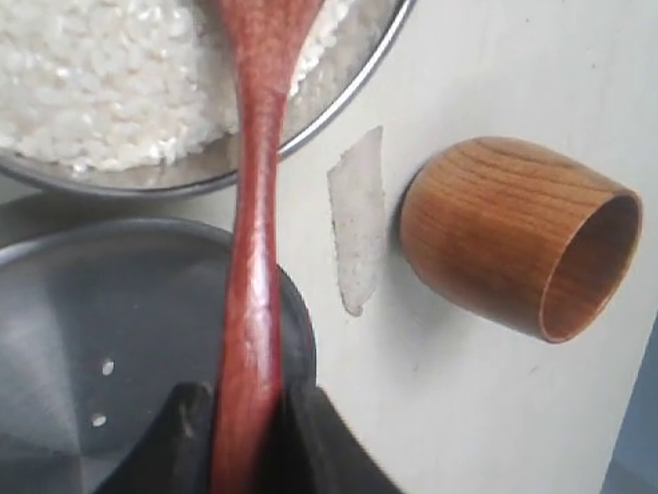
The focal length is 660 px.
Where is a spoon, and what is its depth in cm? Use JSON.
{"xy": [268, 3], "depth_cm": 12.9}
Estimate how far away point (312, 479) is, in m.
0.085
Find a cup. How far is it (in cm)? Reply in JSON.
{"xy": [514, 231], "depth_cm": 24.5}
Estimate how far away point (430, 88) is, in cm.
27.6
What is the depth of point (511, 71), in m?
0.304
